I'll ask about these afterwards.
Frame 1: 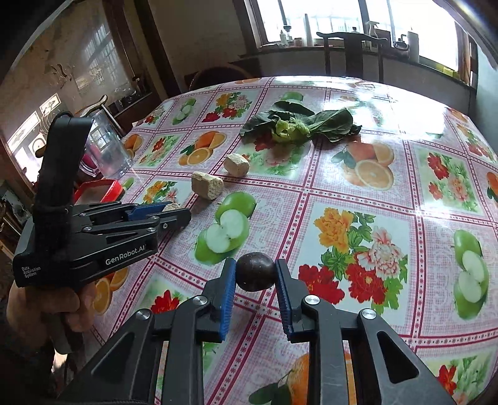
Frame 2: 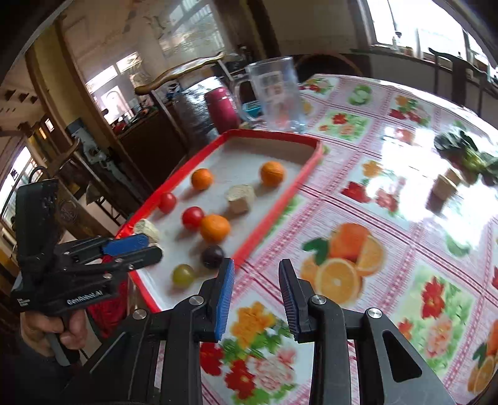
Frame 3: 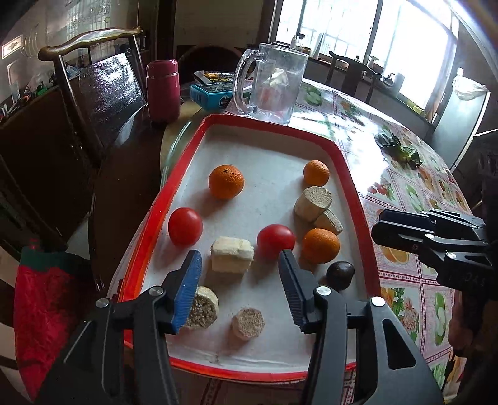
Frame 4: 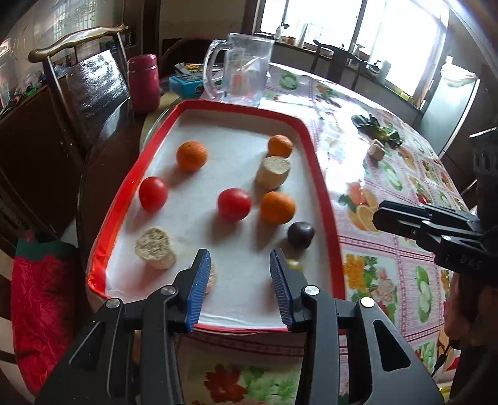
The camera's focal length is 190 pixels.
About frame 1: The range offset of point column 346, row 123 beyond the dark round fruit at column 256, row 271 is 107 millimetres.
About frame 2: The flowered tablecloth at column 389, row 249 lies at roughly 155 millimetres from the camera.
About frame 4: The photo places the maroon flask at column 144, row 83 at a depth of 307 millimetres.
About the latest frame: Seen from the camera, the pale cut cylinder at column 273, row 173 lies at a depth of 200 millimetres.
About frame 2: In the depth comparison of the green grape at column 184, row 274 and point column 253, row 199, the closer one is the green grape at column 184, row 274.
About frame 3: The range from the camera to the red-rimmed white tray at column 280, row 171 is 245 millimetres.
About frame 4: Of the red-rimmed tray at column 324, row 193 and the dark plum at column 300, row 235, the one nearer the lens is the dark plum.
